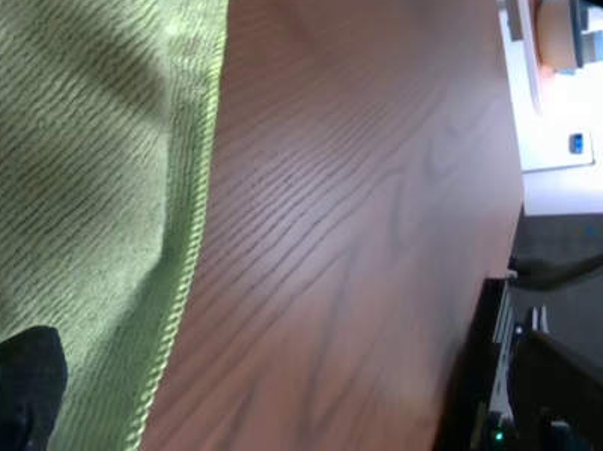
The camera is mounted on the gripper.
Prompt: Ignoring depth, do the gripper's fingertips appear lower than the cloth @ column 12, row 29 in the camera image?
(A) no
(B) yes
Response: B

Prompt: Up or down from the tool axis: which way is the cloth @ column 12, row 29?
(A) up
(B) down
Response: A

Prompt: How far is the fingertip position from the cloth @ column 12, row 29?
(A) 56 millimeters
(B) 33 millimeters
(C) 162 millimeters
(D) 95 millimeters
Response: D

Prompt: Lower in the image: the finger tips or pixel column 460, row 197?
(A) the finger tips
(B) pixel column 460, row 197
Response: A

